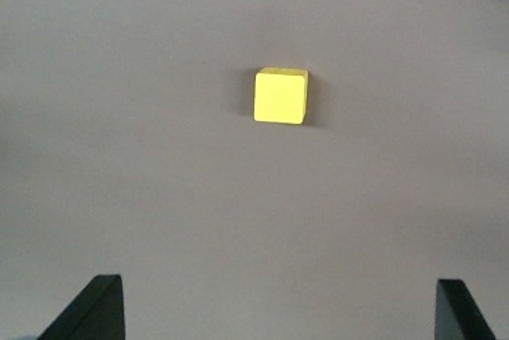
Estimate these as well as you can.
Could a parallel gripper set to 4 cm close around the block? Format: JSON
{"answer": false}
